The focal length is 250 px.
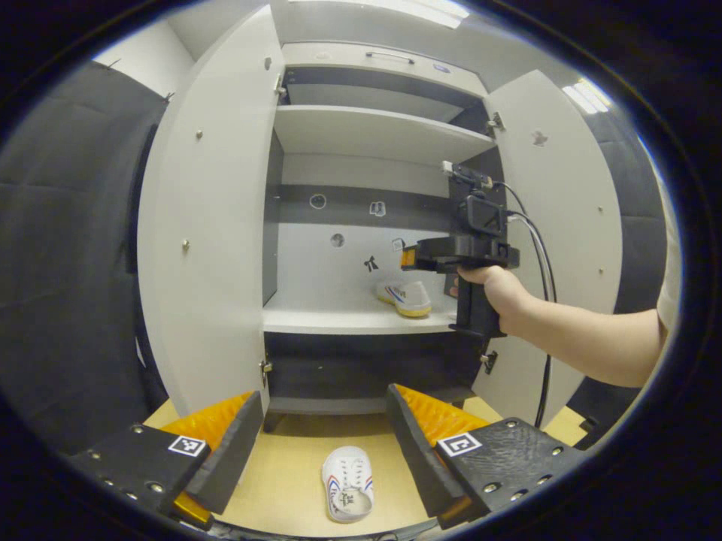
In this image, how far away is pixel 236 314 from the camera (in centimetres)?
25.5

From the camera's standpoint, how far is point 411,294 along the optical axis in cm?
45.2

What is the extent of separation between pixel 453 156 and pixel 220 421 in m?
0.70

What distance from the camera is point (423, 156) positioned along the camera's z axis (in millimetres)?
562

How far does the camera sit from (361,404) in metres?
0.43

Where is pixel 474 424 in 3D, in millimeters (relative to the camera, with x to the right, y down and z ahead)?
(63, 88, 88)

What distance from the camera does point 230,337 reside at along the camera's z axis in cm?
23.2

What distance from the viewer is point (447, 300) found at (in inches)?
23.96

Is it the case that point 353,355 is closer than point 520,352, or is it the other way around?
point 520,352

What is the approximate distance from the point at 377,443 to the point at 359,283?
1.518ft

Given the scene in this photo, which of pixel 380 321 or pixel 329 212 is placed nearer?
pixel 380 321

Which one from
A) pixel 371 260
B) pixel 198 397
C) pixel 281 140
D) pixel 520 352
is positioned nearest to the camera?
pixel 198 397

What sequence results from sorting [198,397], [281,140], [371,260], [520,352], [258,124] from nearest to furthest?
[198,397]
[258,124]
[520,352]
[281,140]
[371,260]

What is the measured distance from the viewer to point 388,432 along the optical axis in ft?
1.43

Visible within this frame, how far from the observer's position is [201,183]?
14.9cm

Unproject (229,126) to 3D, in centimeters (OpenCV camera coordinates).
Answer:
(-12.5, -16.9, 17.5)

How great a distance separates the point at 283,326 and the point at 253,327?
2.17 inches

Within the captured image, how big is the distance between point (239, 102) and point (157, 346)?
0.28m

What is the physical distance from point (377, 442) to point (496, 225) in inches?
20.58

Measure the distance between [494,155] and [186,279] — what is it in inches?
24.05

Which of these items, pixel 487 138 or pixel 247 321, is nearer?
pixel 247 321

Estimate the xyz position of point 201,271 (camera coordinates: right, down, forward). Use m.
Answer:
(-0.131, 0.001, 0.167)

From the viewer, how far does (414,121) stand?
1.284 ft
